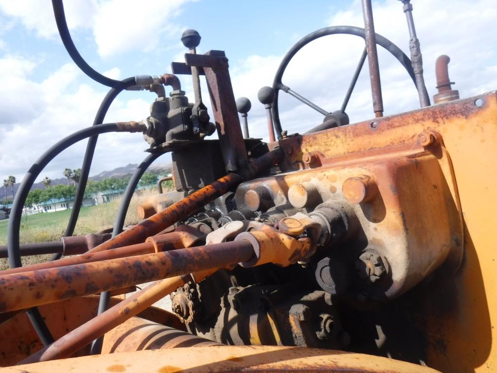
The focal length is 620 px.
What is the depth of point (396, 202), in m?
1.093
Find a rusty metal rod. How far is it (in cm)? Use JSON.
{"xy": [191, 203], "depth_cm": 135.0}
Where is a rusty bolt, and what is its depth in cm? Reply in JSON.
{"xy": [358, 189], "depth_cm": 109.4}
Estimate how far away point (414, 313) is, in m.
1.229
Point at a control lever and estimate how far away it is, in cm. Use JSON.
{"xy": [199, 105], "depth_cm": 148.6}
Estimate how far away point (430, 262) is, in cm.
113.7
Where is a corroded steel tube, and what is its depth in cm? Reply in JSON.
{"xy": [111, 318], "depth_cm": 110.9}
